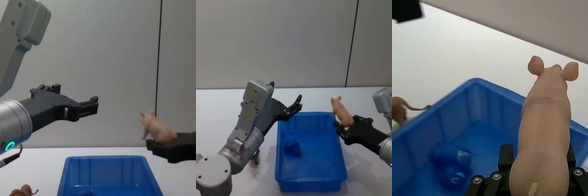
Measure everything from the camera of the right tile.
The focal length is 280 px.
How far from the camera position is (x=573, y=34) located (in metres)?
0.511

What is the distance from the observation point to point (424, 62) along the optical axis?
0.540 meters

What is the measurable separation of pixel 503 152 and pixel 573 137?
0.532ft

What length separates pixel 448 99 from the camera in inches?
13.57

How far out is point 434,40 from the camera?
0.597 meters

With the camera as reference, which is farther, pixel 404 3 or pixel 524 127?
pixel 404 3

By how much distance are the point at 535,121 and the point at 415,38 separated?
0.514 metres

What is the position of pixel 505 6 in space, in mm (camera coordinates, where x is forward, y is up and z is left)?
(592, 200, -34)

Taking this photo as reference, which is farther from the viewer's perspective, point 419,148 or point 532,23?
point 532,23

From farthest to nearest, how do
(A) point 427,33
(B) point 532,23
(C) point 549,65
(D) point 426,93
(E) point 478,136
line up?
(A) point 427,33 > (B) point 532,23 > (C) point 549,65 > (D) point 426,93 > (E) point 478,136

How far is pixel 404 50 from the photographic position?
0.574 metres

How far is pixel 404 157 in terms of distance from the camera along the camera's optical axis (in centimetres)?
32.0

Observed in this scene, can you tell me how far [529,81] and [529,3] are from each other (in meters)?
0.176

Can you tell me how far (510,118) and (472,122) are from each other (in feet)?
0.212

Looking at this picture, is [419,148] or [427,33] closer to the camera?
[419,148]

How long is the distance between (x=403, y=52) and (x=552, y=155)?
1.613 ft

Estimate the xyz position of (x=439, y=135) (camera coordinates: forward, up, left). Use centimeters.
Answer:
(35.2, -4.6, 6.1)

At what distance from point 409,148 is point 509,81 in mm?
220

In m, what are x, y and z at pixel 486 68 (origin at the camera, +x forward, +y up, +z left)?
(0.517, 0.056, 0.005)

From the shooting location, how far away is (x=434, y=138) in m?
0.347

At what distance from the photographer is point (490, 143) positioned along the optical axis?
0.375 metres

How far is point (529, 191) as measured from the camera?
131 mm

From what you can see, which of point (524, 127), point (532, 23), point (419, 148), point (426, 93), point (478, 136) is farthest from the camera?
point (532, 23)
